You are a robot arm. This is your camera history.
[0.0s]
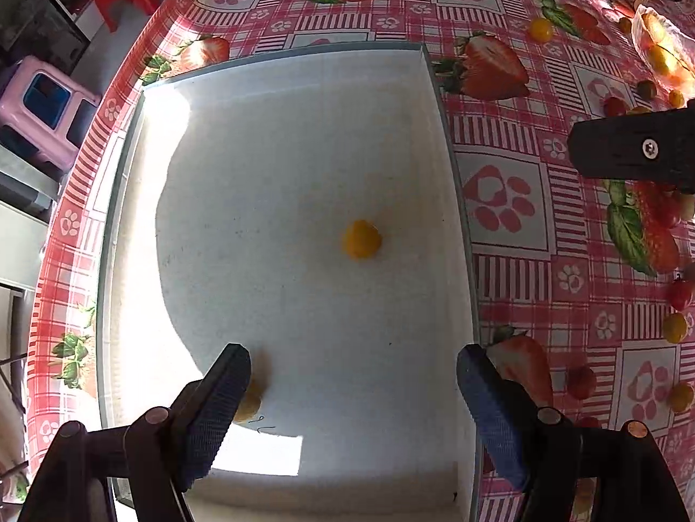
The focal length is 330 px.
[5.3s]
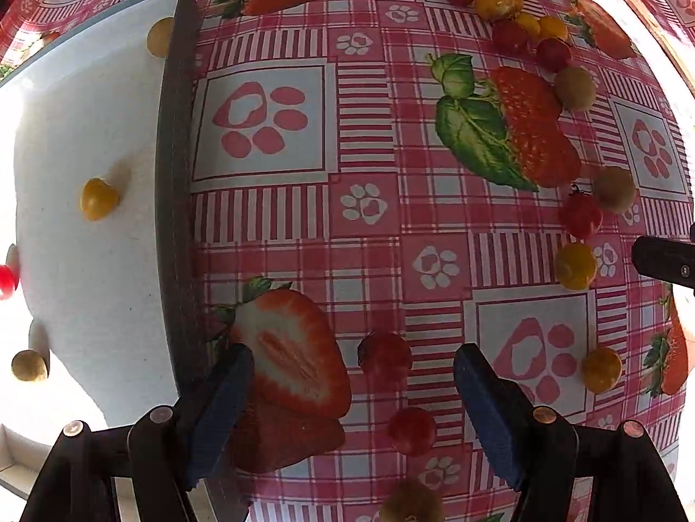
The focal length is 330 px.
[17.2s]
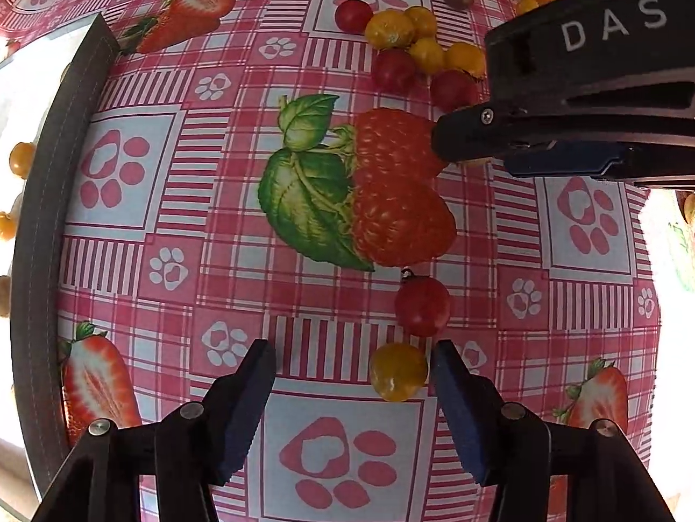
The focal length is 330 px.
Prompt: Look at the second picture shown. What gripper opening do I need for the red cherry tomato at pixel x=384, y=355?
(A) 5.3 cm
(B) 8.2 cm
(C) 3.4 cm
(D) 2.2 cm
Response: D

